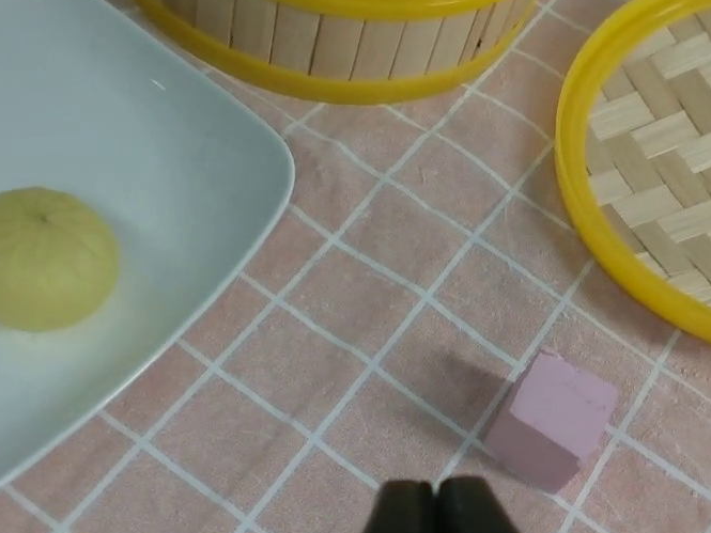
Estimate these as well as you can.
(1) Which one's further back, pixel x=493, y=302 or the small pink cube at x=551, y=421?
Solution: pixel x=493, y=302
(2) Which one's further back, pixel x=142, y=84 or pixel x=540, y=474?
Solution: pixel x=142, y=84
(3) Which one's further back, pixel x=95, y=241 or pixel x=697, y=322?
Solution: pixel x=697, y=322
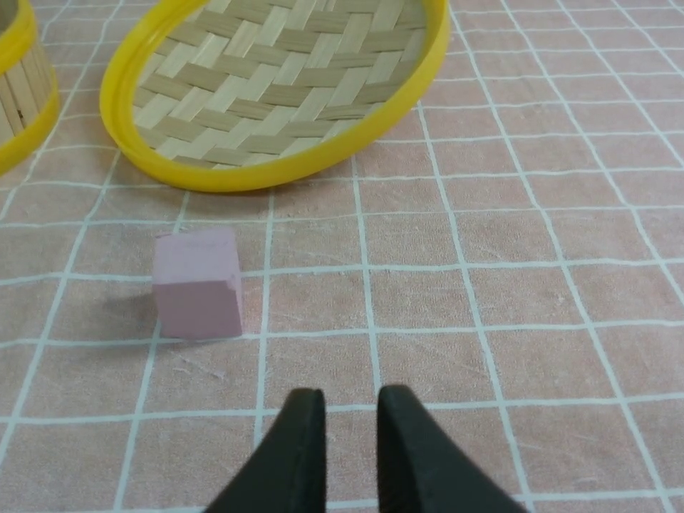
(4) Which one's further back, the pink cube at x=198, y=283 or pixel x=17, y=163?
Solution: pixel x=17, y=163
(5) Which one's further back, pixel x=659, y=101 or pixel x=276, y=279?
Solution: pixel x=659, y=101
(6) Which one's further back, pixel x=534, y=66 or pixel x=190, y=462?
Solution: pixel x=534, y=66
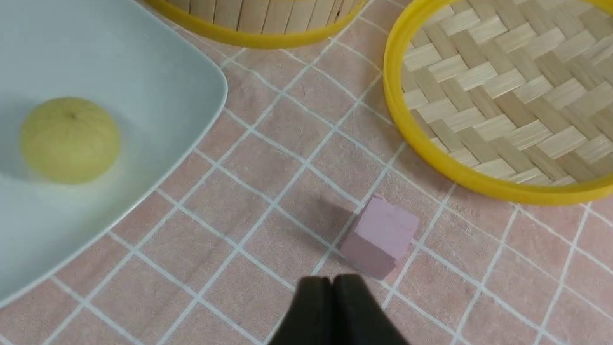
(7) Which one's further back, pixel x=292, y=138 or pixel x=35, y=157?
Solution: pixel x=292, y=138
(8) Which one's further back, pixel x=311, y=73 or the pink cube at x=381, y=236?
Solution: pixel x=311, y=73
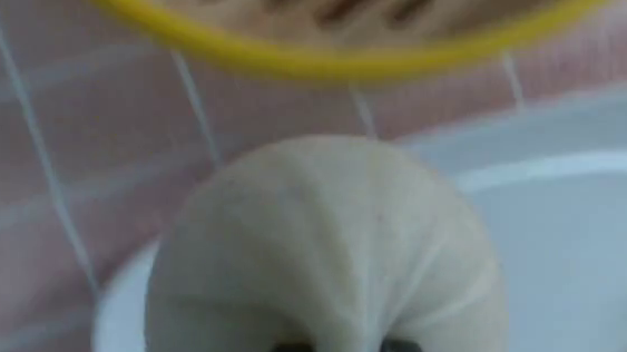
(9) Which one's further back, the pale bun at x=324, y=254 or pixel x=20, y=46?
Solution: pixel x=20, y=46
